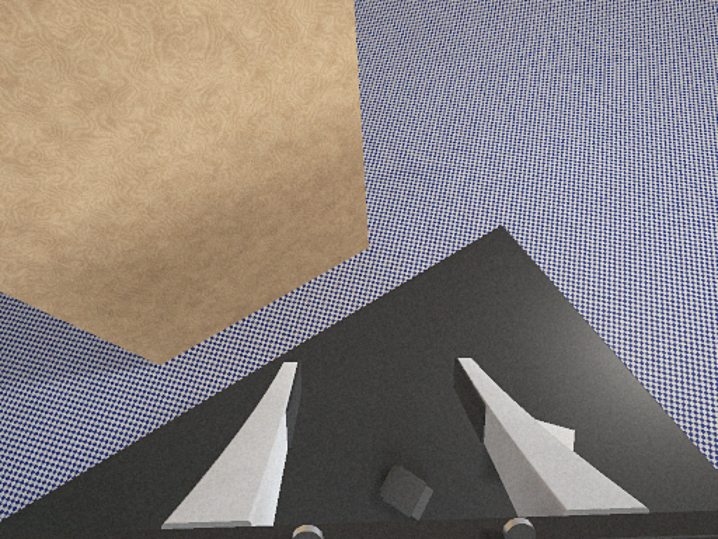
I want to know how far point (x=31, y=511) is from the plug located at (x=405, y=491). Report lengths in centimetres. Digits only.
34.3
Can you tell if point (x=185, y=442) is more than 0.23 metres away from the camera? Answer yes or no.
yes
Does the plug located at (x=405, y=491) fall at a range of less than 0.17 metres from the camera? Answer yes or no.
no
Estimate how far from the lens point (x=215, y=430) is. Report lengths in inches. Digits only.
16.6
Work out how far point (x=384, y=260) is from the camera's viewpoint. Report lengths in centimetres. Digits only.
118.0
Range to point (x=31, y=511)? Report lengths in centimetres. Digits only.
40.0
